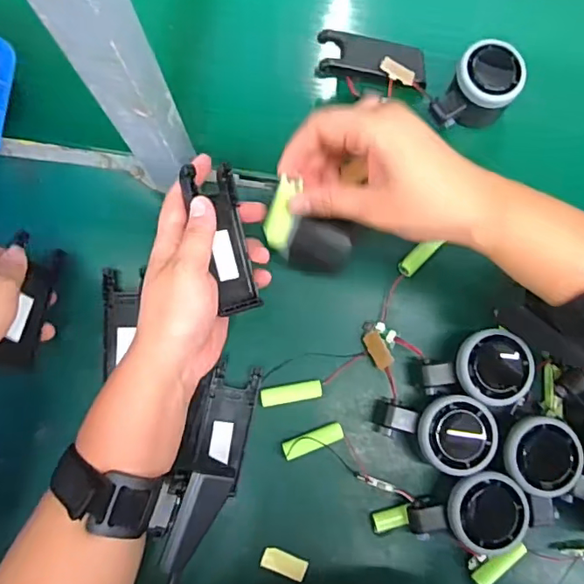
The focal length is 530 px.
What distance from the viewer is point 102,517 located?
308 mm

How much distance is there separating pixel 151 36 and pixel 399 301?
14.14 inches

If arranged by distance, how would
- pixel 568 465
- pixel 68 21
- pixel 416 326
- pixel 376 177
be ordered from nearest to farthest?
pixel 68 21 < pixel 376 177 < pixel 568 465 < pixel 416 326

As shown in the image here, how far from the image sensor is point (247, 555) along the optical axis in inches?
16.15

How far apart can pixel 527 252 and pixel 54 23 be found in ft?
0.84

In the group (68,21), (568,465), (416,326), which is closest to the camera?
(68,21)

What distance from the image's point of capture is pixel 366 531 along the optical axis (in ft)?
1.36

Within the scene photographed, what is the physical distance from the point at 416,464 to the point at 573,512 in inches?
5.67

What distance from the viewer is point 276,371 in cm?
43.6

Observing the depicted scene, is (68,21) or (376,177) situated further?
(376,177)

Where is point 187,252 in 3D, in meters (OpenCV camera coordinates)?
(-0.064, -0.024, 0.334)

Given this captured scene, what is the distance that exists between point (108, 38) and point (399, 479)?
0.36 m

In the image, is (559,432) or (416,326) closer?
(559,432)

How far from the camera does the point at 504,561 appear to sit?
0.39 metres

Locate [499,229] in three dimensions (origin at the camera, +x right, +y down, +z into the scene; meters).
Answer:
(0.113, -0.034, 0.278)

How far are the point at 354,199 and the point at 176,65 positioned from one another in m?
0.33

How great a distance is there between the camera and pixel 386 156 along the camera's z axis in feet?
0.92

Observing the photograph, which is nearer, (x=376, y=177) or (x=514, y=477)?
(x=376, y=177)

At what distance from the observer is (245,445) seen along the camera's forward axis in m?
0.42

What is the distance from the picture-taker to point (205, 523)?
34.6 cm

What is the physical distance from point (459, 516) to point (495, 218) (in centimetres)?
21.9

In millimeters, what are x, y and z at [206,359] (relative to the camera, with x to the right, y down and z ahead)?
(-55, 45, 351)

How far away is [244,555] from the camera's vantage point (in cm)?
41.0
